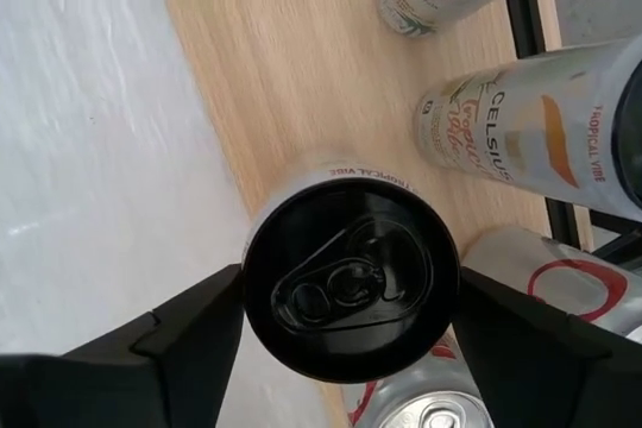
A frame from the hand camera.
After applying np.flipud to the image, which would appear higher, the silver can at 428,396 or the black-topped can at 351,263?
The silver can

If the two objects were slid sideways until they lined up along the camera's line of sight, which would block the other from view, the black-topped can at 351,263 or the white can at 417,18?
The black-topped can

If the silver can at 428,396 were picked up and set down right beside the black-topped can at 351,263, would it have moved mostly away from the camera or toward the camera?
Toward the camera

